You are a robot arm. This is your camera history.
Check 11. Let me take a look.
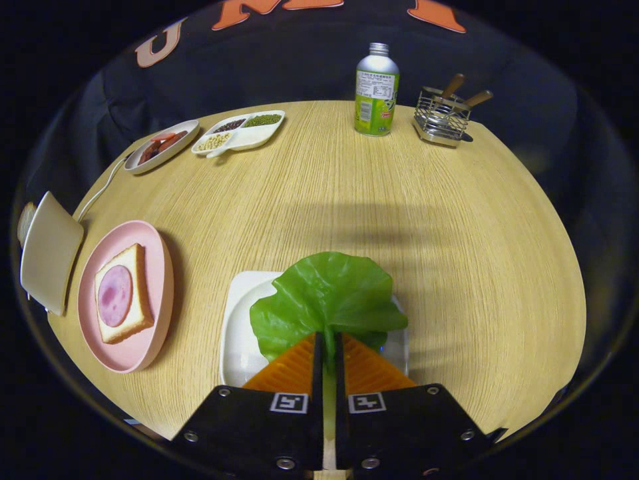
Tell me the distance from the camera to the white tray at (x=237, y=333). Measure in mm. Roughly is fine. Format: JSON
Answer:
{"answer_mm": 152}
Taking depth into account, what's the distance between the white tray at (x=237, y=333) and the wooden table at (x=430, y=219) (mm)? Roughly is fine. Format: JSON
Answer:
{"answer_mm": 222}
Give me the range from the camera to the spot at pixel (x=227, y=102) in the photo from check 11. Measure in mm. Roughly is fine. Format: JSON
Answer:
{"answer_mm": 535}
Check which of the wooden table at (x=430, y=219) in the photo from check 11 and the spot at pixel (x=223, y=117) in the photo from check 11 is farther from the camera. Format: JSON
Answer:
{"answer": "spot at pixel (x=223, y=117) in the photo from check 11"}
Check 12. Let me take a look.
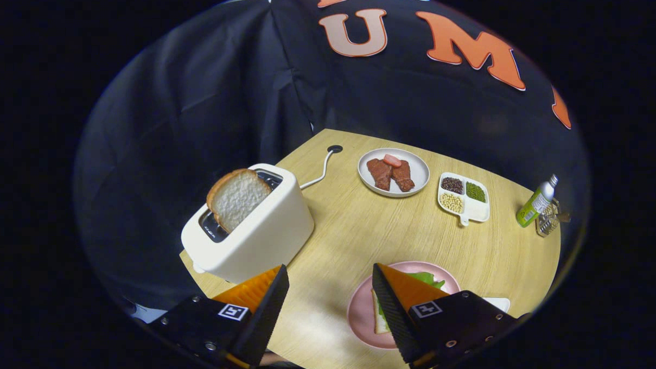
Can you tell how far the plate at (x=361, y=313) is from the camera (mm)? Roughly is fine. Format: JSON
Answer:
{"answer_mm": 215}
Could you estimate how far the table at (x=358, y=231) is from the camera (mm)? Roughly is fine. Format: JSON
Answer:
{"answer_mm": 368}
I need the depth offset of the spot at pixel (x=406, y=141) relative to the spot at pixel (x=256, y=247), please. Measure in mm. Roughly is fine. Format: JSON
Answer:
{"answer_mm": 507}
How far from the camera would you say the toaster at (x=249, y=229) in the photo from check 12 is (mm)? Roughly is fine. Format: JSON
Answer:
{"answer_mm": 202}
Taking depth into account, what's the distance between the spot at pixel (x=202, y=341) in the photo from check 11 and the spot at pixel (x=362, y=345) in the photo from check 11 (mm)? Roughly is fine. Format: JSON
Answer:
{"answer_mm": 137}
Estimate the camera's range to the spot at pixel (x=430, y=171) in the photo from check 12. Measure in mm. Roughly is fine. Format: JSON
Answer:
{"answer_mm": 493}
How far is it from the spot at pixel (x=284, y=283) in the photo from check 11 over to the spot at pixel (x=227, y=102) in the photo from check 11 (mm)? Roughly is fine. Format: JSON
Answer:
{"answer_mm": 732}
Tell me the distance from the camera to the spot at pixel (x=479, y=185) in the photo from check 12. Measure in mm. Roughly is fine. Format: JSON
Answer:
{"answer_mm": 394}
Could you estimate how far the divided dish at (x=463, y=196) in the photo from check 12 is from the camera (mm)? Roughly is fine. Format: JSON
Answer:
{"answer_mm": 371}
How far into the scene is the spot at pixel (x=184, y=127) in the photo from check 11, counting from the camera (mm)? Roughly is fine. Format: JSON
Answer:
{"answer_mm": 417}
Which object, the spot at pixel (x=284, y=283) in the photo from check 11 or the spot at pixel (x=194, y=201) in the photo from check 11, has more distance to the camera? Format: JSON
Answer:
{"answer": "spot at pixel (x=194, y=201) in the photo from check 11"}
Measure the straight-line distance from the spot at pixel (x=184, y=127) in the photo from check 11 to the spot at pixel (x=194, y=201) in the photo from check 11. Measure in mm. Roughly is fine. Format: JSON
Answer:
{"answer_mm": 378}
